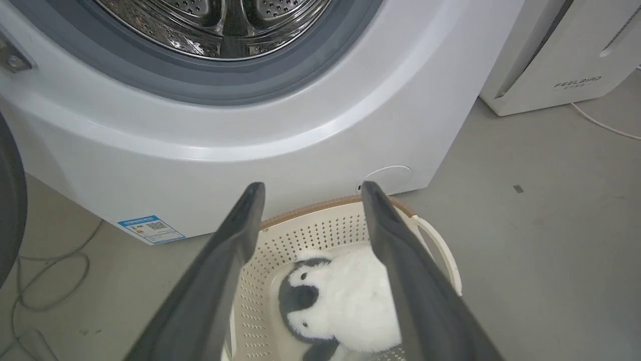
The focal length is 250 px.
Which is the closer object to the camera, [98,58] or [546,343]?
[98,58]

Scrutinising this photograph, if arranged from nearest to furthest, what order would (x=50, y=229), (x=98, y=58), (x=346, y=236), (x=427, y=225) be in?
(x=98, y=58) < (x=427, y=225) < (x=346, y=236) < (x=50, y=229)

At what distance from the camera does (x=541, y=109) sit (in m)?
0.675

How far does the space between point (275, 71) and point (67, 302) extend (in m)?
0.646

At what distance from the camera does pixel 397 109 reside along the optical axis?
12.87 inches

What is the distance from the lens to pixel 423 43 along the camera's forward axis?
0.269 metres

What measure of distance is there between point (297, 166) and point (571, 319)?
537 mm

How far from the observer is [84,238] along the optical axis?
569mm

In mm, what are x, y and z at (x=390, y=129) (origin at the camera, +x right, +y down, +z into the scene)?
(106, -67, 356)

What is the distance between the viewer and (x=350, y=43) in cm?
26.3

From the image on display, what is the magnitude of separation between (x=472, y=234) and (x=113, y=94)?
62.9cm

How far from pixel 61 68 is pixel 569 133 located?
3.322 feet

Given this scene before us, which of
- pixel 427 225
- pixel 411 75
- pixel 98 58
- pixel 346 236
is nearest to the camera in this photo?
pixel 98 58

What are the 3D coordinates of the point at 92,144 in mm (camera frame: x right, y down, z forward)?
(-266, -37, 279)

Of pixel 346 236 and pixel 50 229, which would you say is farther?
pixel 50 229

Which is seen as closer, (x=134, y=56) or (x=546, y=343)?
(x=134, y=56)

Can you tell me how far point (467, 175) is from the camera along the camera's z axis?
57.9cm

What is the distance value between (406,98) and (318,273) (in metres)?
0.289

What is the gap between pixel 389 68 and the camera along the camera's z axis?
0.294 meters

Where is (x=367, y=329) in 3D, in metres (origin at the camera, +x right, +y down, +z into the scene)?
(0.067, 0.207, 0.324)

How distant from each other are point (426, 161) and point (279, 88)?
0.993 ft

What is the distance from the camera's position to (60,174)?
0.305 meters

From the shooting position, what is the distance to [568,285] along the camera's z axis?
16.54 inches
